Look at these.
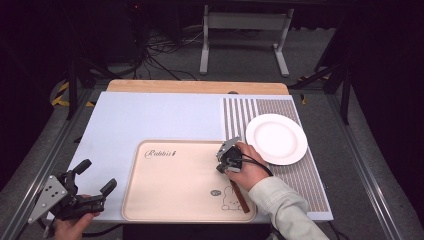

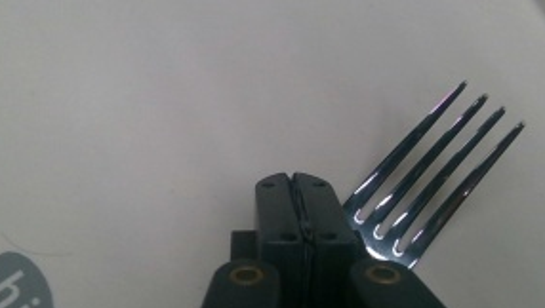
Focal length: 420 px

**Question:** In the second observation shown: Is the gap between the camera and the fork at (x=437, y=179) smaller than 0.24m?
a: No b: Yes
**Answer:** b

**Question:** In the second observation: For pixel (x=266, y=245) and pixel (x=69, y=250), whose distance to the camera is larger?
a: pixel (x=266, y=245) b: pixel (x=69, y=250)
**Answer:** b

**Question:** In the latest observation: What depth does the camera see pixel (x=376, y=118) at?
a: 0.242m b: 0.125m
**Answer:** b

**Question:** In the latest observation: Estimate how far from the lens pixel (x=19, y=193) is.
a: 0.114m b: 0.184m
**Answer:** a

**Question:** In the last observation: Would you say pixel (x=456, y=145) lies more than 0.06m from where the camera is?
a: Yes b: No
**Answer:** a

